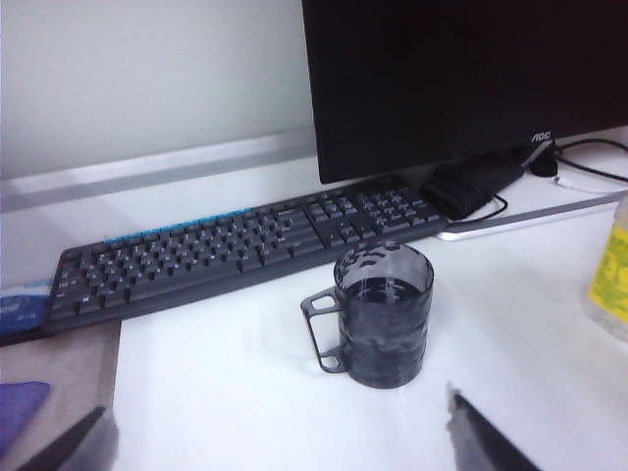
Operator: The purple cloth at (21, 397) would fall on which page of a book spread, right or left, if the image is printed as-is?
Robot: left
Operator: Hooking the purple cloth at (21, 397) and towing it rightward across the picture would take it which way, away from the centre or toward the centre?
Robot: toward the centre
